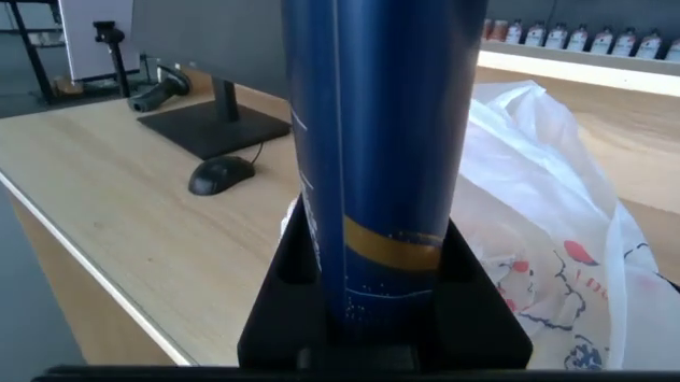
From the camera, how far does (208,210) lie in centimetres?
42.3

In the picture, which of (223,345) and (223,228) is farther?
(223,228)

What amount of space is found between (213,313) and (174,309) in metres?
0.032

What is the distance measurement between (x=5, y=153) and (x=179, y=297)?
46.3 centimetres

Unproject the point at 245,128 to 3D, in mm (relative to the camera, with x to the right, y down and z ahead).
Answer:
(-164, -109, 613)

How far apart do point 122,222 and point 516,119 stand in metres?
0.405

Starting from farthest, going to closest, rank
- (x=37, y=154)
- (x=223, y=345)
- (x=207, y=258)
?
(x=37, y=154)
(x=207, y=258)
(x=223, y=345)

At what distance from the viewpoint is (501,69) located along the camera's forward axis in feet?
1.357

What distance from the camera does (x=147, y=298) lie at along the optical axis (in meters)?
0.295

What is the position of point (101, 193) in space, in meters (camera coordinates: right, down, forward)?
(-0.302, 0.003, 0.441)

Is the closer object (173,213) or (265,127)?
(173,213)

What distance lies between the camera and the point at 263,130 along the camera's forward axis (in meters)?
0.605

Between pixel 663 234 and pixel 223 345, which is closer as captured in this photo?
pixel 223 345

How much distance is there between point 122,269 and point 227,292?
0.348ft

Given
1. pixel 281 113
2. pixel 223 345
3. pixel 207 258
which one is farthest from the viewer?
pixel 281 113

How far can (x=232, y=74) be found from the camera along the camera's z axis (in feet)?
1.631

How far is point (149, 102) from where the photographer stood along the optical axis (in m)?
0.686

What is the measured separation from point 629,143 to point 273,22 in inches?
17.94

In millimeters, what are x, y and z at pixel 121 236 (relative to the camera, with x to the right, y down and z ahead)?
(-232, 48, 369)

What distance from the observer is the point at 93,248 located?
1.142ft

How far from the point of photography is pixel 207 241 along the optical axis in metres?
0.372

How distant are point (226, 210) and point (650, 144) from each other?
509 millimetres

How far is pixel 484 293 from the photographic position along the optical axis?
76 mm
